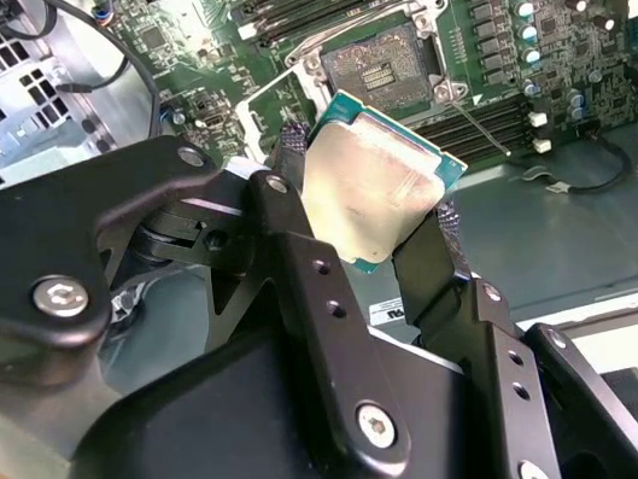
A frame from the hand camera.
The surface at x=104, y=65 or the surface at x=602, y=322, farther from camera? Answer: the surface at x=104, y=65
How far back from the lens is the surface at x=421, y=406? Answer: 7.7 cm
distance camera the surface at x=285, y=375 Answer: 7.1 cm
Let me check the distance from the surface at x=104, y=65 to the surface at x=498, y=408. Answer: 32.7 cm
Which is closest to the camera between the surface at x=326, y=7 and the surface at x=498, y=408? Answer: the surface at x=498, y=408
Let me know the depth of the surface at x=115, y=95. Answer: 33.0 cm
